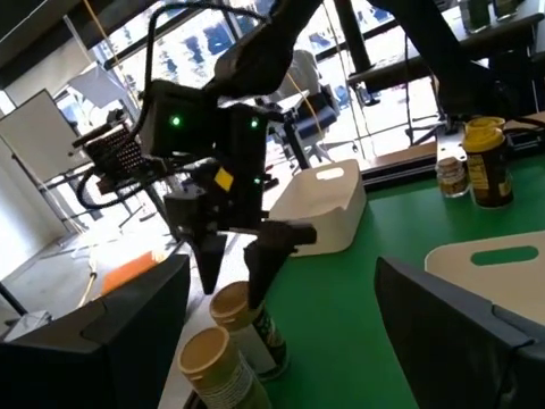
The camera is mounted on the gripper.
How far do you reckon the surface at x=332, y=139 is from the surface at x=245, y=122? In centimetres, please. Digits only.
275.1
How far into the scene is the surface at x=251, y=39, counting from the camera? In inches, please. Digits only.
14.7
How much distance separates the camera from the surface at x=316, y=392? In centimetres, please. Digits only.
39.9
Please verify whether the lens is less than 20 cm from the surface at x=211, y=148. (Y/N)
N.
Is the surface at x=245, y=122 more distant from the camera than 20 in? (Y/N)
N.
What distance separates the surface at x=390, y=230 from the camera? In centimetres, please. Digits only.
60.4
